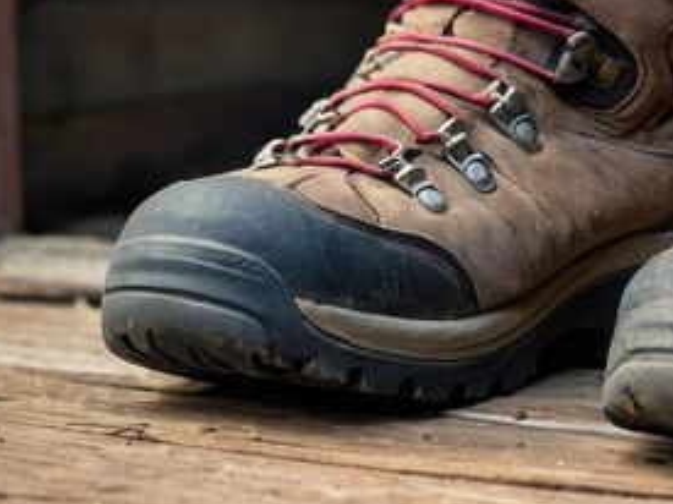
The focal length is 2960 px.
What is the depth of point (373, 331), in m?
1.046
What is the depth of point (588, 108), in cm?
112.4
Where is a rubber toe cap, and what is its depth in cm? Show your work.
Pixel: (277, 255)
Endpoints: (126, 231), (468, 285)
Apparent size = √((468 - 126)² + (285 - 231)²) = 346 px
True size ≈ 12.2 cm
Depth = focal length × true size / apparent size = 2960 × 12.2 / 346 = 104.4 cm
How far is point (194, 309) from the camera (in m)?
1.018
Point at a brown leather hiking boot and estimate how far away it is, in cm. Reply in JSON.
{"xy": [475, 123], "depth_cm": 110.3}
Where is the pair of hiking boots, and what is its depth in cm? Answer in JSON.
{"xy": [669, 179], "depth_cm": 114.3}
